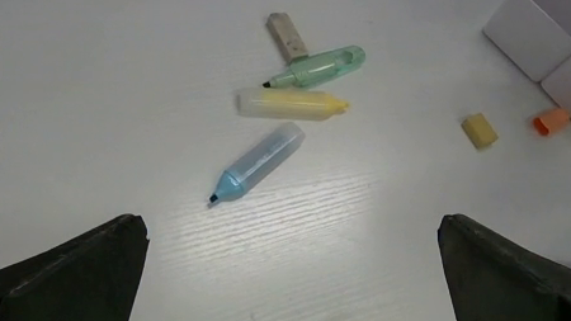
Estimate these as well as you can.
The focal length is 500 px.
[INFO] the small blue-capped bottle at <283, 142> depth along approach from fingertips: 20.2 cm
[INFO] lateral gap from the gripper to the small blue-capped bottle at <283, 142>: left by 1.7 cm
